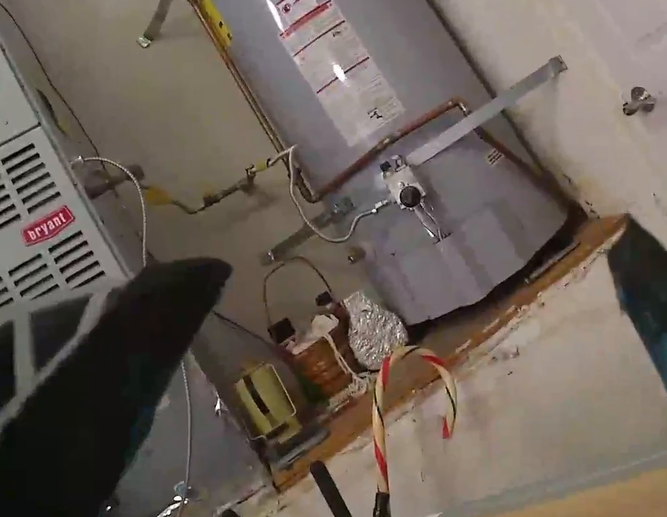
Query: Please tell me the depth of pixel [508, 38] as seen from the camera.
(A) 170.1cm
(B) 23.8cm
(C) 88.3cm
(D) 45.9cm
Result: A
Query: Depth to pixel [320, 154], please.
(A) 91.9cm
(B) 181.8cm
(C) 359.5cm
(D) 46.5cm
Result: B
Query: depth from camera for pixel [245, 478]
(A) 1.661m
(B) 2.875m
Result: A
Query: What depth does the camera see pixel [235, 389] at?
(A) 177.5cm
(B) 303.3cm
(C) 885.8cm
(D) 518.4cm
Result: A
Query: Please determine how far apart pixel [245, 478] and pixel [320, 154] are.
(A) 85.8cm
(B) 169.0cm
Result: A
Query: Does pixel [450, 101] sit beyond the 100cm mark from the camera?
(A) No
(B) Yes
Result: B
